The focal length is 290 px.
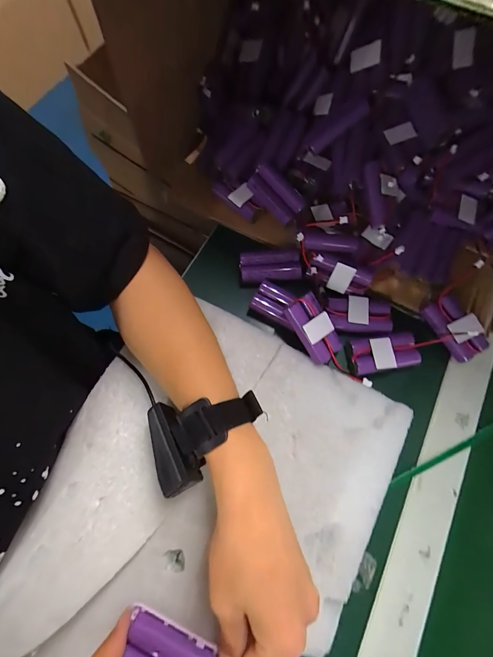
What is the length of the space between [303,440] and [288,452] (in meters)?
0.018

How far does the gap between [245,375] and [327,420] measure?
8.8 cm

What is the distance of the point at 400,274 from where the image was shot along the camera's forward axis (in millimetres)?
324

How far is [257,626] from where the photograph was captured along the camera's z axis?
0.177 metres

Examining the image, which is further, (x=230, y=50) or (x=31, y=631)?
(x=230, y=50)

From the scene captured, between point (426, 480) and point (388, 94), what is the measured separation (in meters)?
0.390

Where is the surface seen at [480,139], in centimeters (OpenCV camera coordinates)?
(24.9, -20.2, 31.2)

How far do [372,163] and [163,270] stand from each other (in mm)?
238

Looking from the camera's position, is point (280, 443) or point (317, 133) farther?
point (317, 133)

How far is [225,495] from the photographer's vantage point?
0.198 m

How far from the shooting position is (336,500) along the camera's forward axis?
0.255m

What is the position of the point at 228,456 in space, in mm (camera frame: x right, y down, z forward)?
(-13, 90, 205)

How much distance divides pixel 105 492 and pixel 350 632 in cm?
22.8

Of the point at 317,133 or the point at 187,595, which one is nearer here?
the point at 187,595

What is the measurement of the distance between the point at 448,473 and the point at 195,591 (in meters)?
0.245

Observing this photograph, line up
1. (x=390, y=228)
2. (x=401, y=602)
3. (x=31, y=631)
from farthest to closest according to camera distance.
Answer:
(x=390, y=228)
(x=401, y=602)
(x=31, y=631)

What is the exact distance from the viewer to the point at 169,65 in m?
0.342

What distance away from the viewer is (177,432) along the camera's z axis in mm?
237

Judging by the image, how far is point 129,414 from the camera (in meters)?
0.276

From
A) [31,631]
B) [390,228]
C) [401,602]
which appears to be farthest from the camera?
[390,228]

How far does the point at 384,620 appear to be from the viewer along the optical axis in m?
0.238

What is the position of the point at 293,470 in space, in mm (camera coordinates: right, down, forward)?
(43, 128, 266)

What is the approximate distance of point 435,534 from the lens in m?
0.259
